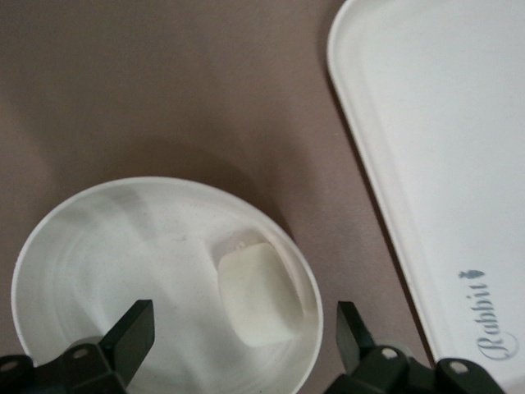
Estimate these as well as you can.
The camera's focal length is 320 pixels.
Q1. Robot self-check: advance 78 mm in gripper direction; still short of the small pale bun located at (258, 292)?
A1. no

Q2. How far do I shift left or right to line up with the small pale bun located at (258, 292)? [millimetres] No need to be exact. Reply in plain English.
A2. My estimate is 6 mm to the right.

